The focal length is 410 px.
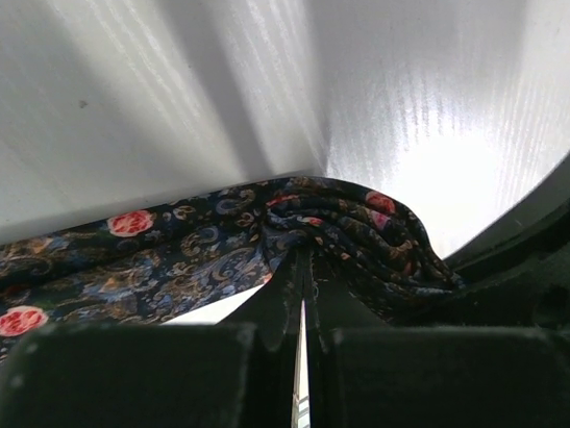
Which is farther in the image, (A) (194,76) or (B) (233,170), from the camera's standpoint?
(B) (233,170)

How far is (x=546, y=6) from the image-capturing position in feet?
0.47

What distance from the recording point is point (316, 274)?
0.12 meters

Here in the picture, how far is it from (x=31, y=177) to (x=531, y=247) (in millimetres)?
127

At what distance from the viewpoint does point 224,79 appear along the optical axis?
0.374 ft

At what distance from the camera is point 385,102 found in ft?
0.47

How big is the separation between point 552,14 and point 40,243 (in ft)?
0.63

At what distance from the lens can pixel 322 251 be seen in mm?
139

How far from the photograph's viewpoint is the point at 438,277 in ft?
0.40

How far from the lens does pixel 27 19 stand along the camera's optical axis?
88 millimetres

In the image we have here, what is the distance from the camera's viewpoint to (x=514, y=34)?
0.14 m

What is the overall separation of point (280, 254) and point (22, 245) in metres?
0.08

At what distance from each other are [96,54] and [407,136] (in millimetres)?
111

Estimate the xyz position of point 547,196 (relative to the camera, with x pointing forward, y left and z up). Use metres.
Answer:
(0.092, -0.062, 0.004)

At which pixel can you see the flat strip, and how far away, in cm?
(127, 260), 13.3 cm

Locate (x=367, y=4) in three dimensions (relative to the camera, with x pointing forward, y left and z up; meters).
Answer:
(0.115, -0.024, 0.061)

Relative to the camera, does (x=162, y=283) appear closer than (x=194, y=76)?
No

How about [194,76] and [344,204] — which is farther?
[344,204]
